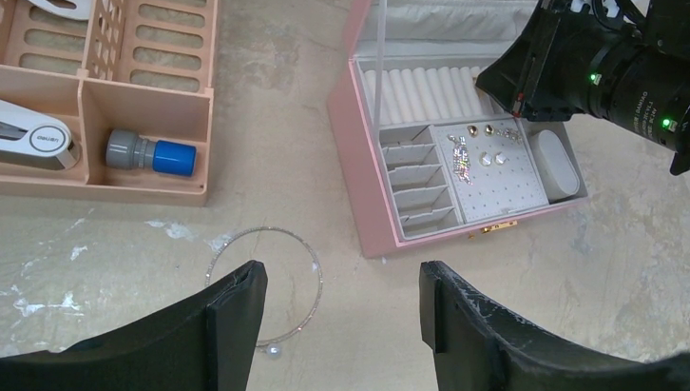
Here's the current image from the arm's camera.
depth to the surface at (392, 68) - 39 centimetres
camera-to-surface at (406, 351) distance - 39 centimetres
the stapler at pixel (12, 135) depth from viewpoint - 30 centimetres
range offset the surface at (259, 9) behind the surface at (50, 29) - 8 centimetres
